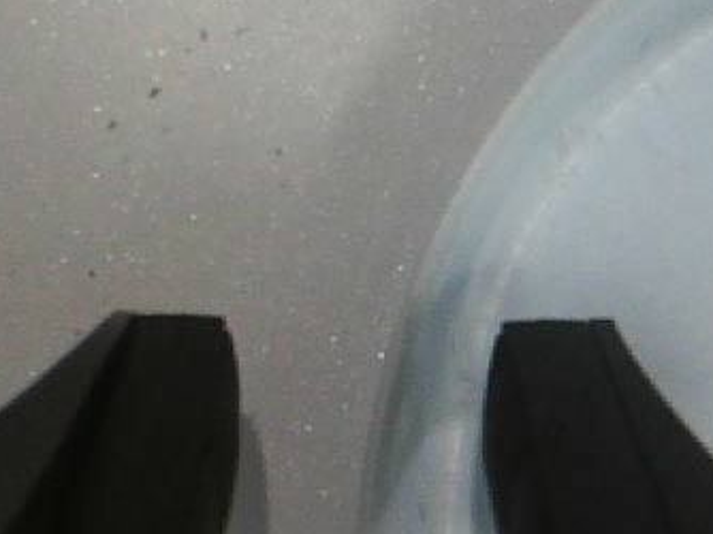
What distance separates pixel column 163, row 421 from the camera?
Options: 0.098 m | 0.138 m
0.098 m

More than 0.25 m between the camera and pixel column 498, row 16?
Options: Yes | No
No

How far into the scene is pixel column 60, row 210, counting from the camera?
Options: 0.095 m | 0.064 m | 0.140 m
0.140 m

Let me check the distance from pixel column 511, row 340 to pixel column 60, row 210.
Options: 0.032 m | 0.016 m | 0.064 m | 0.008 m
0.064 m

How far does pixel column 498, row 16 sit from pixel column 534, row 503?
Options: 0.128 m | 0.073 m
0.073 m

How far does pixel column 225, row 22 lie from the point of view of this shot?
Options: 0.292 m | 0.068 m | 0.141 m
0.141 m

